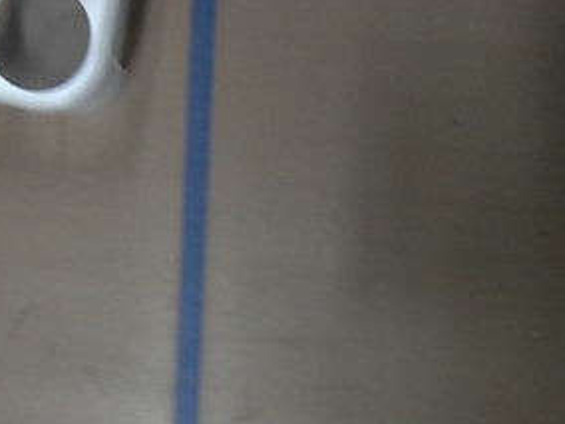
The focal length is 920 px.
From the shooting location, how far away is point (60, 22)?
363 mm

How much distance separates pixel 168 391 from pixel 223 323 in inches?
1.42

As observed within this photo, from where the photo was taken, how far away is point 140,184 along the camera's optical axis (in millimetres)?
374

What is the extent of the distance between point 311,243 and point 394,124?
58 mm

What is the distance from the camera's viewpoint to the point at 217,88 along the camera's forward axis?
1.217ft

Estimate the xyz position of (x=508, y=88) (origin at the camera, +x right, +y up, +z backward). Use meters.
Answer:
(0.089, 0.048, -0.360)

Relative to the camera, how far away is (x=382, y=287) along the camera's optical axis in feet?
1.20

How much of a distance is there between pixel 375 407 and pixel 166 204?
4.62 inches

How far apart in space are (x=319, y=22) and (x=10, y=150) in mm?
134

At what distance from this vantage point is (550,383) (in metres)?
0.36

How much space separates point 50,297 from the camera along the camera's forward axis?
1.240 feet

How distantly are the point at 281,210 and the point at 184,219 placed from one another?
0.04 m

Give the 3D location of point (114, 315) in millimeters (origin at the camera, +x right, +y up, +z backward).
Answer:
(-68, -42, -376)

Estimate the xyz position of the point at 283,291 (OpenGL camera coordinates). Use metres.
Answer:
(0.000, -0.032, -0.369)

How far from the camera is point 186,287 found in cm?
37.3

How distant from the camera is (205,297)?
1.221ft

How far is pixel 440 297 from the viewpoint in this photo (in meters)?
0.36

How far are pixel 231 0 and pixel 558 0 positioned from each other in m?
0.13
